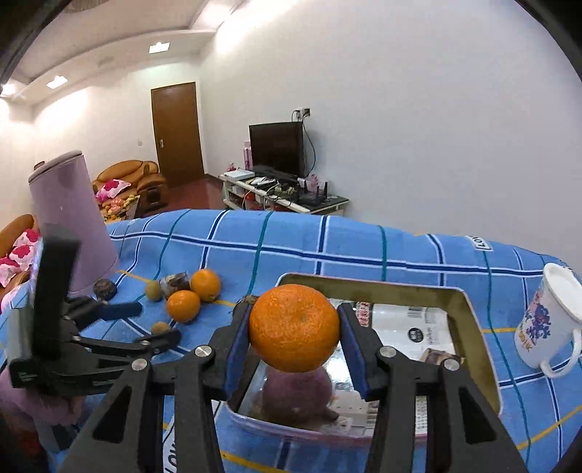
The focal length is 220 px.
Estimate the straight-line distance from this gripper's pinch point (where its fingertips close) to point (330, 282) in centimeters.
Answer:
10.1

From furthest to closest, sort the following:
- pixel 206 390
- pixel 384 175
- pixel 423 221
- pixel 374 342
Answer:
pixel 384 175 > pixel 423 221 > pixel 374 342 > pixel 206 390

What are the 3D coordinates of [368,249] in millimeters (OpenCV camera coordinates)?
(90, -1, 259)

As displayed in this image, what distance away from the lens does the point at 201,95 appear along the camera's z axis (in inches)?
126.03

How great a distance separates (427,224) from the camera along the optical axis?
3.625ft

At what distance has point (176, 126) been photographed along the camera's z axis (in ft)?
10.89

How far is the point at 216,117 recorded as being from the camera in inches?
114.92

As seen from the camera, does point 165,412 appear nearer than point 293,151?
Yes

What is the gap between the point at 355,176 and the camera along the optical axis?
4.615ft

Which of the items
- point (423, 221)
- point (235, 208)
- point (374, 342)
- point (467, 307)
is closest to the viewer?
point (374, 342)

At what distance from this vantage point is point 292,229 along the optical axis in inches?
11.37

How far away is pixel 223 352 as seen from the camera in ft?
0.25

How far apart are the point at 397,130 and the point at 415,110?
178 millimetres

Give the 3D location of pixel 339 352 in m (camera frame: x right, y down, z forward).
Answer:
(0.044, 0.096, 0.194)

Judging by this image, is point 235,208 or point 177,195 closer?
point 235,208

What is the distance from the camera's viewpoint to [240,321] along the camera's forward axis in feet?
0.33

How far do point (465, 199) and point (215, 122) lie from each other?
348.9 centimetres

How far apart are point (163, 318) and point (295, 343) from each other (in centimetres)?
21.4

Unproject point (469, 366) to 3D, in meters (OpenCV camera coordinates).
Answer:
(0.169, 0.111, 0.143)

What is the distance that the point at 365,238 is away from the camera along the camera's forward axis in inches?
10.49

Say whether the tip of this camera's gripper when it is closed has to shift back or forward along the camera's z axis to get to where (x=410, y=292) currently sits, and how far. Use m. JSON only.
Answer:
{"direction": "forward", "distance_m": 0.078}

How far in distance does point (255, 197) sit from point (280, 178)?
0.31 meters

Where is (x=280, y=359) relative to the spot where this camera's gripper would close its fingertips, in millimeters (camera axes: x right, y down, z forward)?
(-7, 13, -36)

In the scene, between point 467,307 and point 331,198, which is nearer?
point 467,307

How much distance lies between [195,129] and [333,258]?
4514mm

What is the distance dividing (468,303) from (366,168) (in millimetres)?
1318

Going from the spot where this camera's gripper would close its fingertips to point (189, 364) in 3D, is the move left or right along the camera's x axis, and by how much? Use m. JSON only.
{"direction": "left", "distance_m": 0.038}
